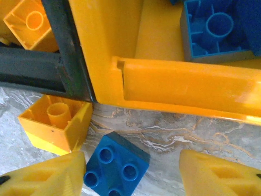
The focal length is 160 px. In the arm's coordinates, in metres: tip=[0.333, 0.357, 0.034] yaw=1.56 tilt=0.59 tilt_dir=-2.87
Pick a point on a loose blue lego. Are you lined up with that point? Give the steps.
Loose blue lego: pixel (116, 167)
Where the gripper would land: (132, 158)
Offset right in the picture ≈ -0.008 m
Offset up in the picture ≈ -0.003 m
Picture right, in the arm's axes = (cos(yaw), sin(yaw)) = (cos(1.56), sin(1.56)) = (0.011, 1.000)
Picture up, in the arm's axes = (-sin(yaw), cos(yaw)) = (-1.000, 0.011)
Move = offset right × picture right + offset up × picture up = -0.008 × (0.011, 1.000) + (-0.003) × (-1.000, 0.011) = (0.003, -0.008) m
New position = tip + move = (0.333, 0.357) + (0.003, -0.008) = (0.336, 0.349) m
Distance to move = √(0.003² + (-0.008)²) = 0.009 m
Lined up (within 0.02 m)? 0.009 < 0.02, so yes
